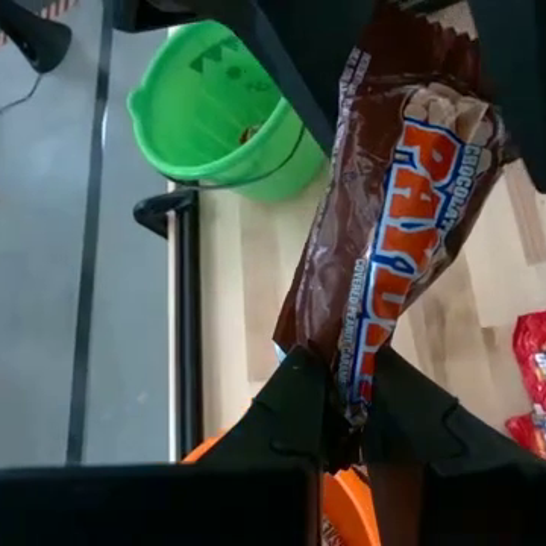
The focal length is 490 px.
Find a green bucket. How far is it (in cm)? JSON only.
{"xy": [220, 131], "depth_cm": 52.5}
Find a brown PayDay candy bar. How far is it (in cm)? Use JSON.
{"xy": [422, 138], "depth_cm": 8.7}
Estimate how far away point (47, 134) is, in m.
2.189
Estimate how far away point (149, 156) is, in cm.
42.0
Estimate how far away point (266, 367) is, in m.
0.474
